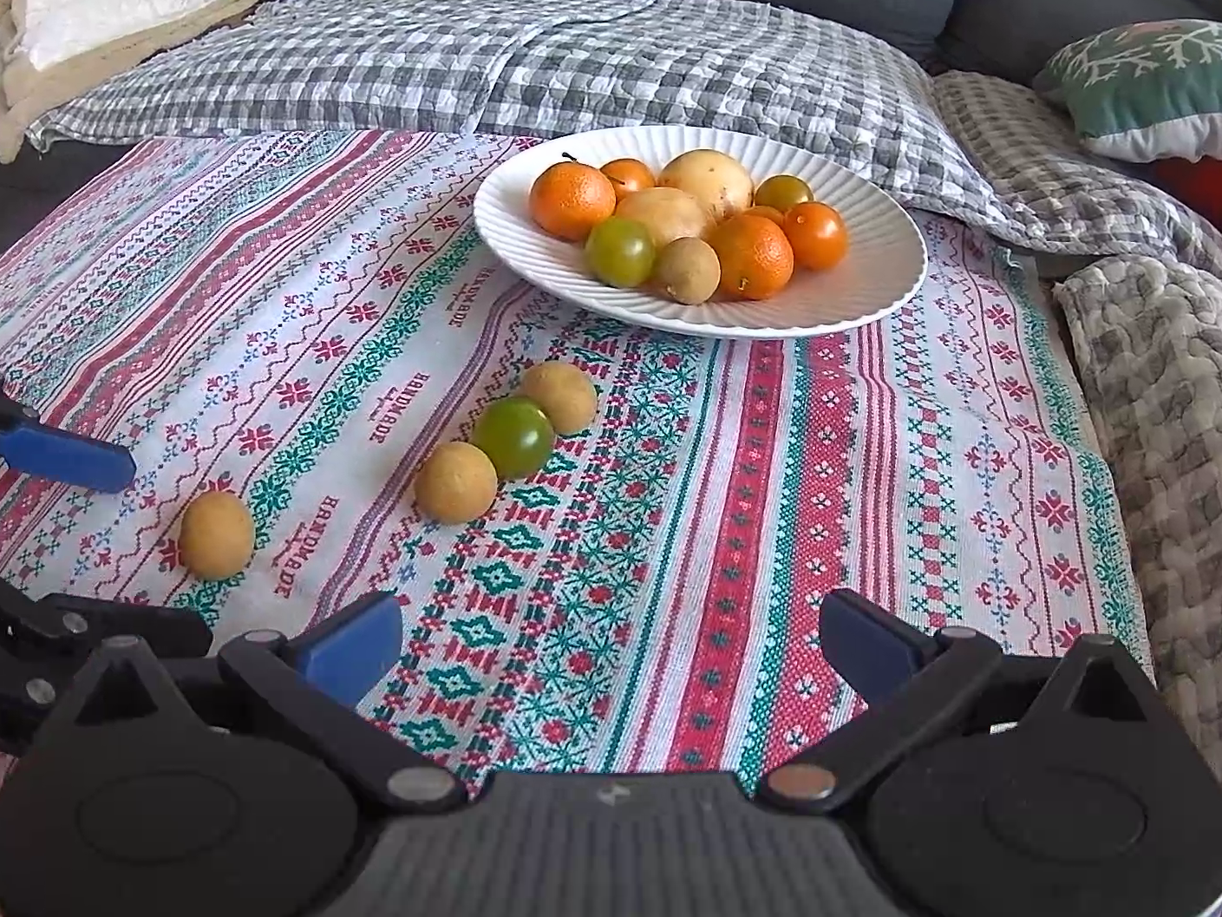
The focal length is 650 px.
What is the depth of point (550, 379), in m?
0.23
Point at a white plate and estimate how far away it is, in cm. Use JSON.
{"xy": [882, 270], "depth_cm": 26.4}
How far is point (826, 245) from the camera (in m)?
0.27
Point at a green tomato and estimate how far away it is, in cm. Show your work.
Pixel: (516, 434)
Endpoints: (489, 406), (541, 467)
Span in pixels = √((541 - 489)² + (467 - 406)²) = 80 px
Real span ≈ 2.7 cm
Depth = focal length × real span / span in pixels = 650 × 2.7 / 80 = 21.9 cm
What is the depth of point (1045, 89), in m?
0.54
